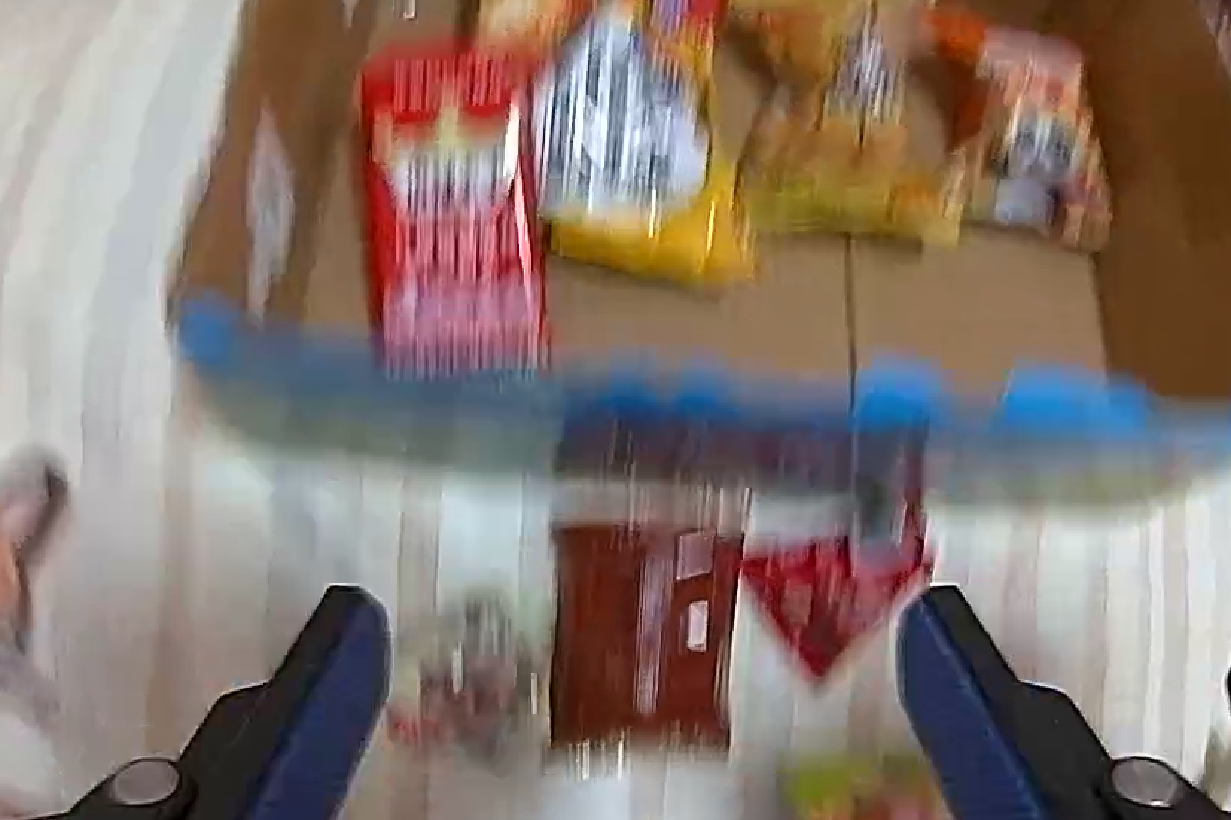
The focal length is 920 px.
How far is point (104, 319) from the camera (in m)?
0.285
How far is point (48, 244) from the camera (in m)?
0.290
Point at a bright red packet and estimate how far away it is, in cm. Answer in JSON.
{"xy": [828, 597], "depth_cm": 29.9}
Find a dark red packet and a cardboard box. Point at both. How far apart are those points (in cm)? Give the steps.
Dark red packet: at (642, 642), depth ≈ 28.6 cm
Cardboard box: at (1200, 180), depth ≈ 30.3 cm
Offset across the image ≈ 26.8 cm
Depth offset = 30.3 − 28.6 = 1.7 cm
Total distance = √(offset across the image² + depth offset²) = √(26.8² + 1.7²) = 26.9 cm
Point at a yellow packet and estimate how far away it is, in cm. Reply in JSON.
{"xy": [634, 121], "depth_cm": 30.7}
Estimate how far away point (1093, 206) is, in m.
0.345
